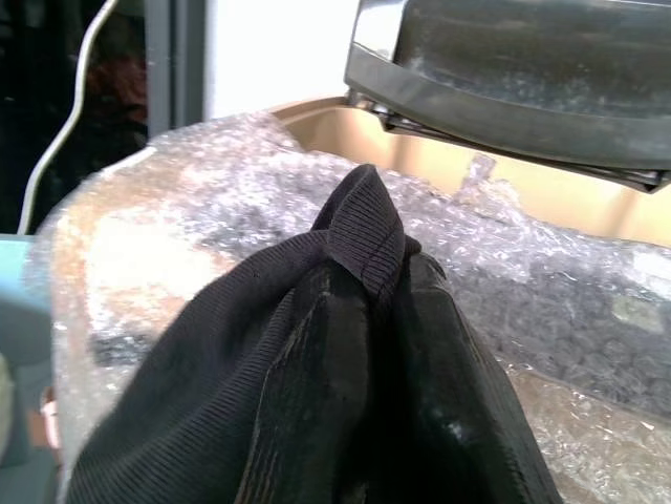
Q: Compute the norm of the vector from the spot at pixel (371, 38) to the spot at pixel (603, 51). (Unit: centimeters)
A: 22.7 cm
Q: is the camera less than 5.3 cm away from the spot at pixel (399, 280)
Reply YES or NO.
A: NO
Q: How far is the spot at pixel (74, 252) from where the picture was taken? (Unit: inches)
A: 8.2 in
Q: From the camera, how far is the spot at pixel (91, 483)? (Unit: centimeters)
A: 7.1 cm
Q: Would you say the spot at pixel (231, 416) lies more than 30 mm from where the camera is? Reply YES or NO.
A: YES
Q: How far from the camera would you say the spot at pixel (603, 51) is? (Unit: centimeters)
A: 39.0 cm
